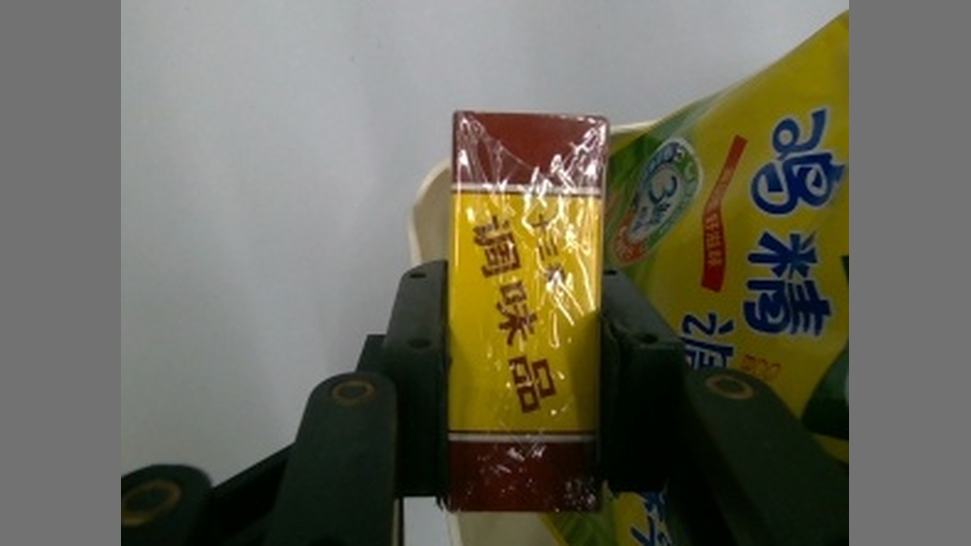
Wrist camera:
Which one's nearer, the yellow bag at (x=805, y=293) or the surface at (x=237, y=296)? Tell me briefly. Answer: The yellow bag at (x=805, y=293).
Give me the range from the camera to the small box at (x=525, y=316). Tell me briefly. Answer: I'd say 0.085 meters.
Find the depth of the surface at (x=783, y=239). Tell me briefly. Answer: Around 0.113 meters.
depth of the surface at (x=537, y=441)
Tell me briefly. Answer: Maybe 0.084 meters.
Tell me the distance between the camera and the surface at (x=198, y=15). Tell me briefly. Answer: That's 0.224 meters.
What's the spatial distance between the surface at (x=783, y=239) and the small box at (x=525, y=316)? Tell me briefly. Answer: My estimate is 0.064 meters.
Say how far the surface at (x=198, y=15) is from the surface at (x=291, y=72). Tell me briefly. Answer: Approximately 0.046 meters.
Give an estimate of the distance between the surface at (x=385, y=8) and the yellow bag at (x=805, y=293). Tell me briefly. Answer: 0.206 meters
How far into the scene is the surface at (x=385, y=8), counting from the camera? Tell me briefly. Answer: Roughly 0.233 meters from the viewpoint.
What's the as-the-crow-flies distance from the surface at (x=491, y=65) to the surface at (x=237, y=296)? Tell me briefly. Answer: Looks like 0.155 meters.
